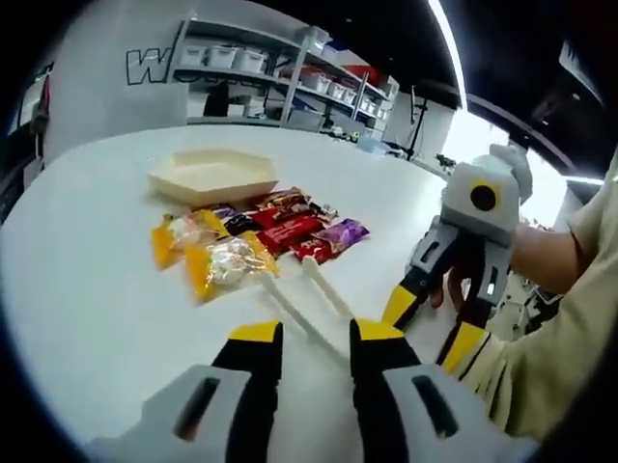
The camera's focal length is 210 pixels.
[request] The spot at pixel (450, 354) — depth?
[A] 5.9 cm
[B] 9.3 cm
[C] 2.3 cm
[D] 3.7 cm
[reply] B
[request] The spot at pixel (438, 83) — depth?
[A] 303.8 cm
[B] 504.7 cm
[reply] A
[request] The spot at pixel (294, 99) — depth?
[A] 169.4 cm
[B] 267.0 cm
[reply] B
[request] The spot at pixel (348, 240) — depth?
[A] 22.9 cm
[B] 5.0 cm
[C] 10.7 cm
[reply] A
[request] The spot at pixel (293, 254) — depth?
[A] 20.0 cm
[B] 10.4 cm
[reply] A
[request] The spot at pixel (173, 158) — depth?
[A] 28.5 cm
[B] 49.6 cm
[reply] A
